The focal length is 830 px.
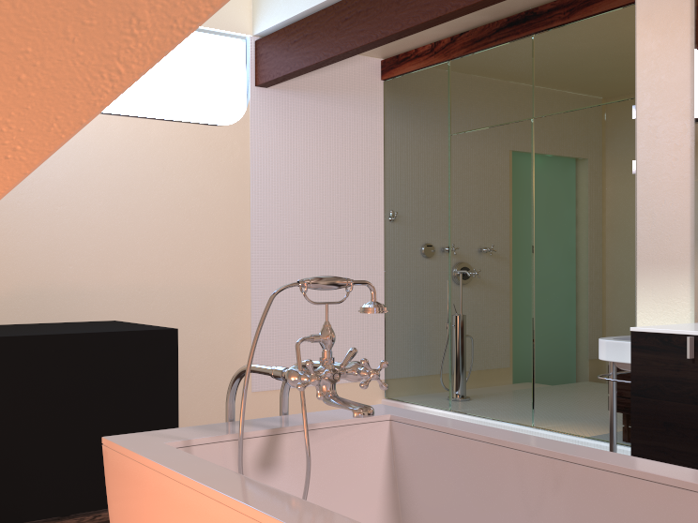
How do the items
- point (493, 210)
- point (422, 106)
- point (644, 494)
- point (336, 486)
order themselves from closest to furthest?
point (644, 494) → point (336, 486) → point (493, 210) → point (422, 106)

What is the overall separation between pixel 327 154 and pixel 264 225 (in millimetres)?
703

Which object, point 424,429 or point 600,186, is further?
point 600,186

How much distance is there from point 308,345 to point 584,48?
247 centimetres

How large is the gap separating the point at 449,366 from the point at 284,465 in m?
3.47

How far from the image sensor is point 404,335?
5664 millimetres

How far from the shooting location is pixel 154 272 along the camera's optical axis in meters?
4.84

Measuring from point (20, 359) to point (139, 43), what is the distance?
3.05 metres

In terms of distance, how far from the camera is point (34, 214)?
444 cm

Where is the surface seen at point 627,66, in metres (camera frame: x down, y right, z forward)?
(-0.99, 1.41, 4.29)

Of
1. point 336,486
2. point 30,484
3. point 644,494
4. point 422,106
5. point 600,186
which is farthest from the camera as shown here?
point 422,106

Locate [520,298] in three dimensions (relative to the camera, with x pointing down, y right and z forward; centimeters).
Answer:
(21, 99, 483)

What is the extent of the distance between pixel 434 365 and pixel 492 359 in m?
0.52

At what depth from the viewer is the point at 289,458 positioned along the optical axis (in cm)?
196

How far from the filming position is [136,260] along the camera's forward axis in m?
4.78

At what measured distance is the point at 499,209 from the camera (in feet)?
16.3

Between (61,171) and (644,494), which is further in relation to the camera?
(61,171)

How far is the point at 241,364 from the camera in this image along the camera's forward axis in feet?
17.0

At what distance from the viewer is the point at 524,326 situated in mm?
4799

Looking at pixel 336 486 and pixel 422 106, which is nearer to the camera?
pixel 336 486

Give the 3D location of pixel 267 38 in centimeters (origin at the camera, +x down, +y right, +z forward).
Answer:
(-138, -50, 517)

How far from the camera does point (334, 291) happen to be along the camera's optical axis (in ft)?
18.4

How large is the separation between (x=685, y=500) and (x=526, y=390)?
3.36 m
